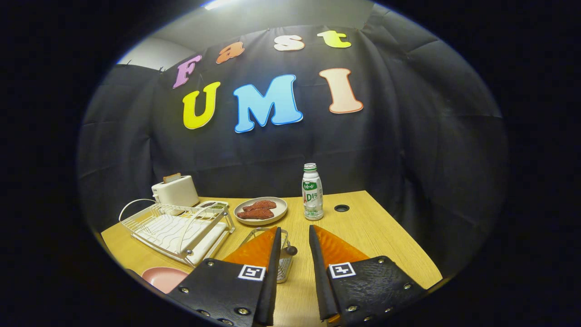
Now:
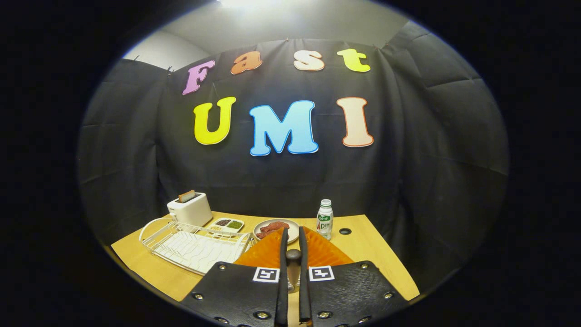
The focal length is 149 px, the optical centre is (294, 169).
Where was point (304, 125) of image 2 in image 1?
[286, 96]
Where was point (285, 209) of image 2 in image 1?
[274, 187]
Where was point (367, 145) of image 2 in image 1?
[357, 110]
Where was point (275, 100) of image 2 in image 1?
[257, 79]
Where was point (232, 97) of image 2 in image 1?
[217, 82]
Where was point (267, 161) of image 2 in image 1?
[252, 137]
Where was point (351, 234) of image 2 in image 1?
[349, 211]
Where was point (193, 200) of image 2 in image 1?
[176, 181]
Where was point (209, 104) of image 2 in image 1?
[197, 92]
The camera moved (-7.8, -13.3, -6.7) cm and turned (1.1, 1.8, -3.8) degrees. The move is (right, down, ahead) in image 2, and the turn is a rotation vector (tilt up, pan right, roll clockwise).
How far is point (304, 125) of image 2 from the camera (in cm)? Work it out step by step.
Match in image 1: (286, 96)
Lens distortion: too large to triangulate
Estimated depth ≈ 70.1 cm
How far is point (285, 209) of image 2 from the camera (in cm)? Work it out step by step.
Match in image 1: (274, 187)
Lens distortion: too large to triangulate
Estimated depth ≈ 77.2 cm
